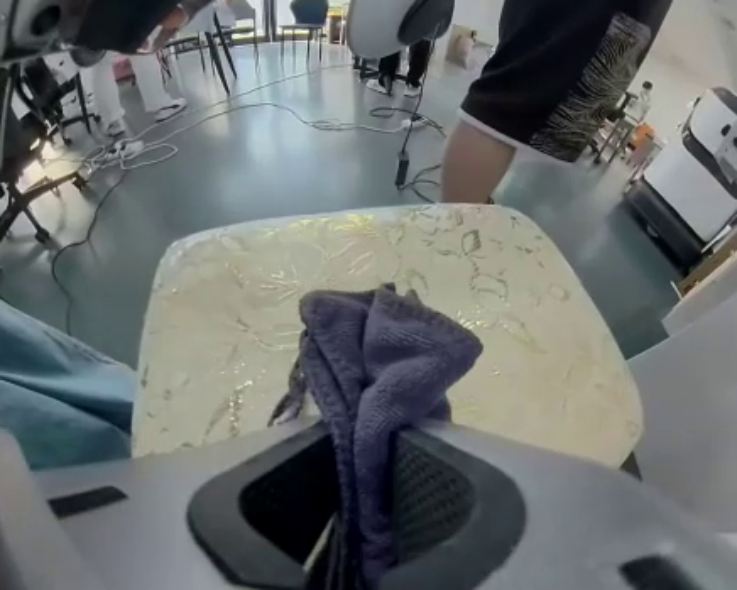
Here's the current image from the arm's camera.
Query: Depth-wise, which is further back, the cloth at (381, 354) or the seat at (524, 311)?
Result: seat
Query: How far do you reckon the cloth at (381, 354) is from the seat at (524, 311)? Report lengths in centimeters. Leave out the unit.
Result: 11.6
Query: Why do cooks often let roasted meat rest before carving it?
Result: To keep it juicy
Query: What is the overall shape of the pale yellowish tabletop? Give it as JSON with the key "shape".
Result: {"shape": "rounded rectangle"}
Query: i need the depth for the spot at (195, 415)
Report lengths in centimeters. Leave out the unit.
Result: 10.3
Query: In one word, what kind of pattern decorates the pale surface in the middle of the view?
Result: Floral
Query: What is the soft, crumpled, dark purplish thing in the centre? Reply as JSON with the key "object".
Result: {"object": "cloth"}
